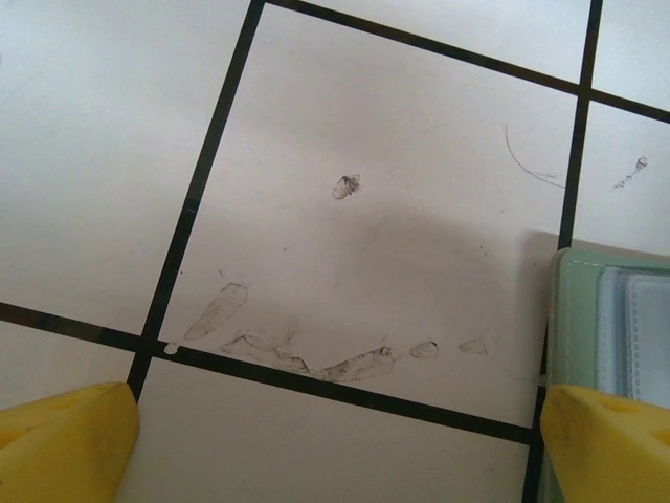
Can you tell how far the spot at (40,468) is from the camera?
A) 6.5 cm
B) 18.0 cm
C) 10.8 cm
A) 6.5 cm
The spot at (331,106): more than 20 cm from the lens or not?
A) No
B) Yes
A) No
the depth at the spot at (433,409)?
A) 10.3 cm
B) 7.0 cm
A) 10.3 cm
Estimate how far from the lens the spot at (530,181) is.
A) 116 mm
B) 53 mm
A) 116 mm
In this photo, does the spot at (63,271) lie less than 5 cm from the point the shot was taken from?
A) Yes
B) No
B) No
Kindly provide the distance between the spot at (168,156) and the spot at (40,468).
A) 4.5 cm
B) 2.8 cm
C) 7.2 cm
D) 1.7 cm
C) 7.2 cm
